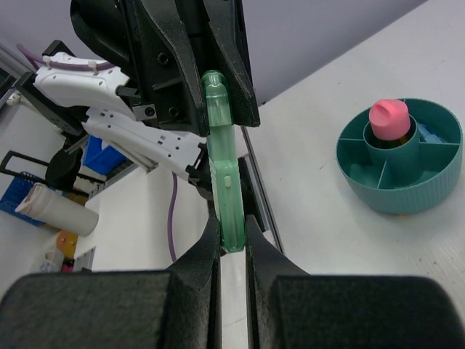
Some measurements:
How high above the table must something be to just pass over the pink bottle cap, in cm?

16.2 centimetres

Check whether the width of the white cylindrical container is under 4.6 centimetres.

nope

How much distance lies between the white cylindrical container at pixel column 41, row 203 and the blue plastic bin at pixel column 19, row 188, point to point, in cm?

190.7 centimetres

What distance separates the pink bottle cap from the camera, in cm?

32.4 centimetres

